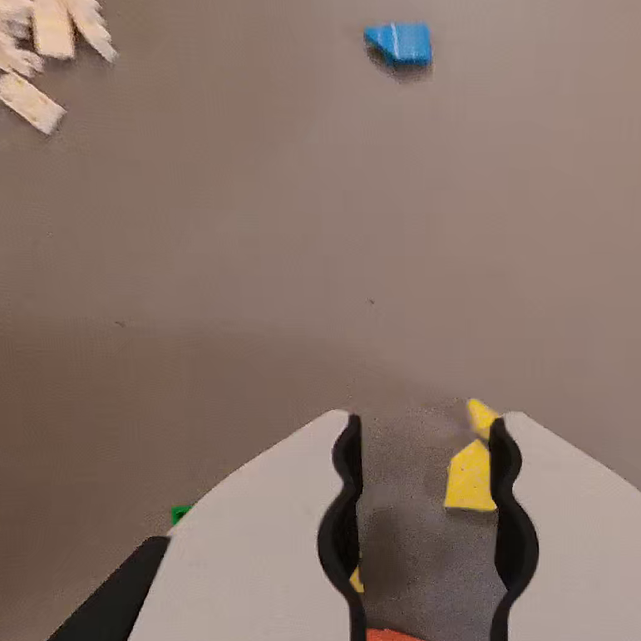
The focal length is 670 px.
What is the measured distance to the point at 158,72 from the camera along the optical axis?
198 mm

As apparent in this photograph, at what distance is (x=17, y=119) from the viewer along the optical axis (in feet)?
0.68

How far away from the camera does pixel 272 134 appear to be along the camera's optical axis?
18.7 cm

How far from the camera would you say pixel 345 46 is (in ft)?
0.61

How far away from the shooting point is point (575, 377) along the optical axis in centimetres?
15.5

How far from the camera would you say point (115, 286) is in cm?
19.1

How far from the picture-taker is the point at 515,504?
93 millimetres

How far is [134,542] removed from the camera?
0.582 ft

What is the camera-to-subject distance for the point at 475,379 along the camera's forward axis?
162mm

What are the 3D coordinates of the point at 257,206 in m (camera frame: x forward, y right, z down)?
(0.185, -0.014, -0.026)
